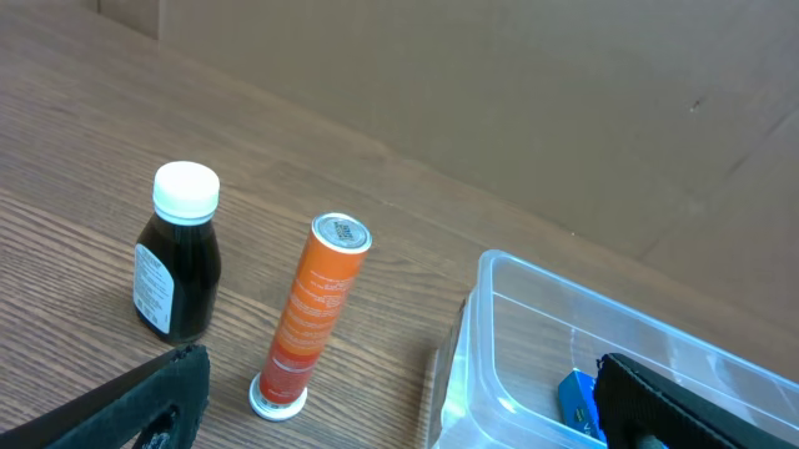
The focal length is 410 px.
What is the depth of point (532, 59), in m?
0.518
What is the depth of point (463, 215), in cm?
53.7
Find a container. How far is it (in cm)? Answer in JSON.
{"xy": [537, 328], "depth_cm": 29.9}
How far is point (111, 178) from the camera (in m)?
0.342
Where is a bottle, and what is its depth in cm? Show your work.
Pixel: (179, 266)
Opposite edges: (135, 252), (217, 252)
Apparent size = 217 − 135 = 82 px
Physical size ≈ 4.3 cm
Depth = focal length × physical size / apparent size = 410 × 4.3 / 82 = 21.5 cm
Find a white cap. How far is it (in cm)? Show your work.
Pixel: (187, 181)
Opposite edges: (186, 161), (186, 225)
Apparent size = 225 − 161 = 64 px
Physical size ≈ 3.5 cm
Depth = focal length × physical size / apparent size = 410 × 3.5 / 64 = 22.4 cm
